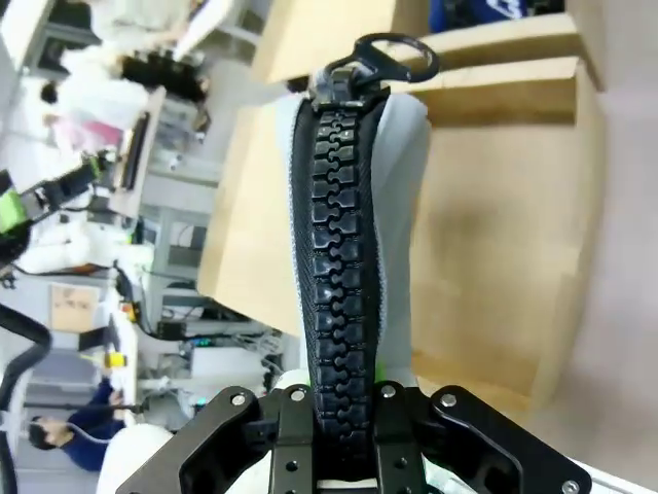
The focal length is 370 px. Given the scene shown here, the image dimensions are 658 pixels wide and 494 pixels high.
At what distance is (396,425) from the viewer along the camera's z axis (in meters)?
0.091

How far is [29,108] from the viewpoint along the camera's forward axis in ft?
12.191

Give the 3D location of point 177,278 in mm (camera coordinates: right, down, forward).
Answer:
(-723, 109, 1687)

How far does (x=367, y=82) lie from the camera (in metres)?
0.130

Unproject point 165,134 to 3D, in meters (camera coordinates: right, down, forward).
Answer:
(-1.686, -1.241, 3.469)

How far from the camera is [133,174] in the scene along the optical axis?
5.306 feet

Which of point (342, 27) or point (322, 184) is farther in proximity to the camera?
point (342, 27)

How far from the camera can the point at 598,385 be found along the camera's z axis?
220 millimetres

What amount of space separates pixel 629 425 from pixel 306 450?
264 mm

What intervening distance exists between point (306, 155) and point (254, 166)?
12.58 inches

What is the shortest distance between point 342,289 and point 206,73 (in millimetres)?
4143

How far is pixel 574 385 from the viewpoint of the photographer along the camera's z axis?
0.236 m

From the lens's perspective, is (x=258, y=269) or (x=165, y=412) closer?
(x=258, y=269)

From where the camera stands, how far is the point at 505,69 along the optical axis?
0.719 ft

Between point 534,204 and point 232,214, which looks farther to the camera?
point 232,214

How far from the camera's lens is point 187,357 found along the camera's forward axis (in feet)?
6.081

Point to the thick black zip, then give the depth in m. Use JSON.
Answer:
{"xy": [335, 268], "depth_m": 0.101}

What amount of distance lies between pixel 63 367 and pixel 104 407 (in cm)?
314.0
